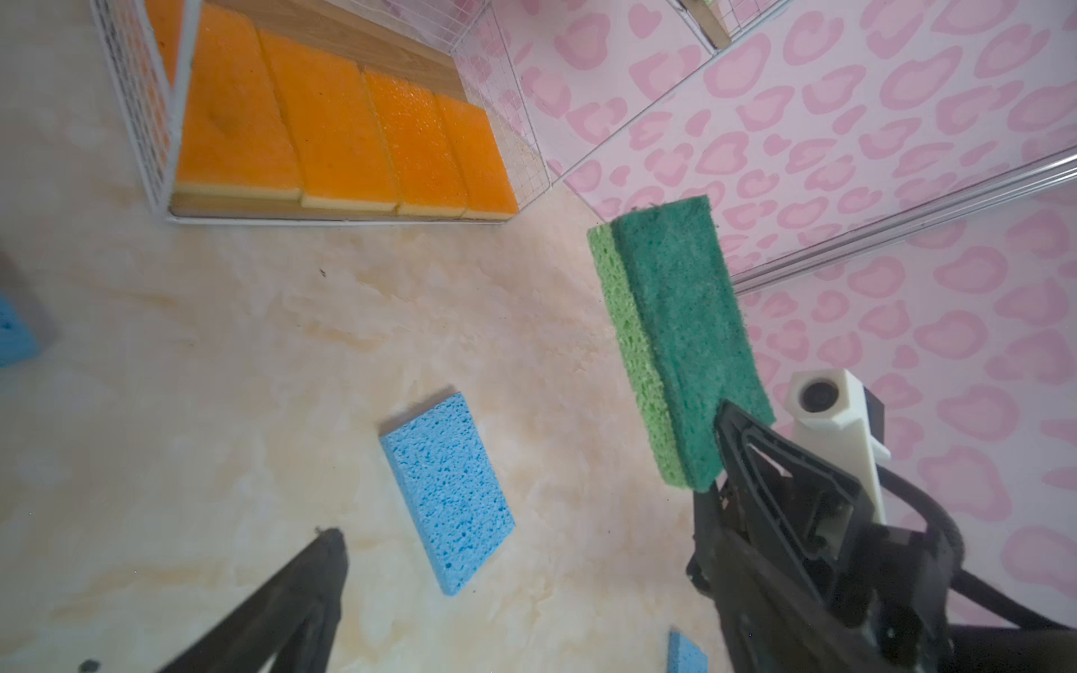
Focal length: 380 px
Along its longest axis, the green sponge at pixel 676,349 measures 11.4 cm.
From where the picture was taken, the blue sponge at pixel 446,489 is about 29.0 cm away.
The green sponge at pixel 676,349 appears at a camera distance of 16.3 cm.
The 3D distance between the blue sponge at pixel 446,489 and the green sponge at pixel 676,349 comes to 20.7 cm.
